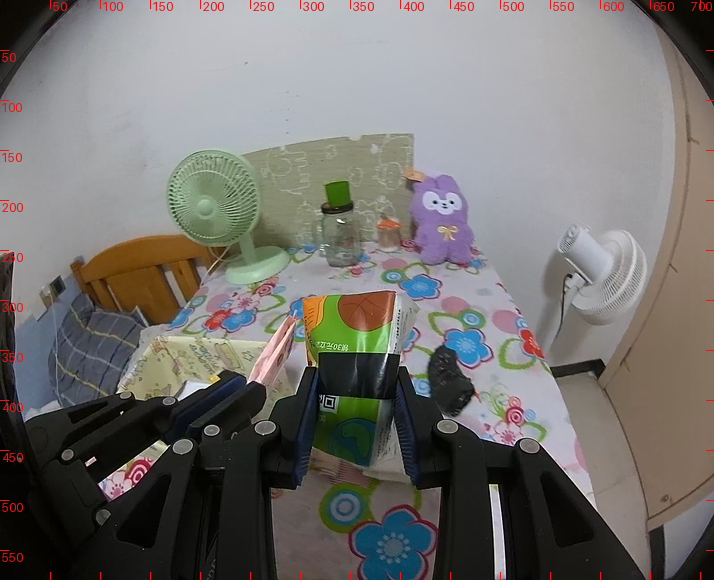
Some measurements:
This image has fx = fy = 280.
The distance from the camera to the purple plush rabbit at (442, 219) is 0.549 meters.
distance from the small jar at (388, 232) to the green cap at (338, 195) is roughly 0.152 meters
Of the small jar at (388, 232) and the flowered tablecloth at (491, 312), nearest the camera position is the flowered tablecloth.
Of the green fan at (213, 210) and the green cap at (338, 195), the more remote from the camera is the green cap.
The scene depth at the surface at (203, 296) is 0.580 meters.
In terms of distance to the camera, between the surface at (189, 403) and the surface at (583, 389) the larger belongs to the surface at (583, 389).
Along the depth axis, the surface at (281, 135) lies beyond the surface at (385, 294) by 0.453 meters.
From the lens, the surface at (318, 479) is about 0.248 meters away.
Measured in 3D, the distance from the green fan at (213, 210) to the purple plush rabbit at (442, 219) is 0.466 meters.
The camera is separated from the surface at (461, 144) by 0.545 meters.
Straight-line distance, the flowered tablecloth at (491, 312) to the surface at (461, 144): 0.418 meters.
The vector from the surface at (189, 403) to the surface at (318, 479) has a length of 0.201 meters.
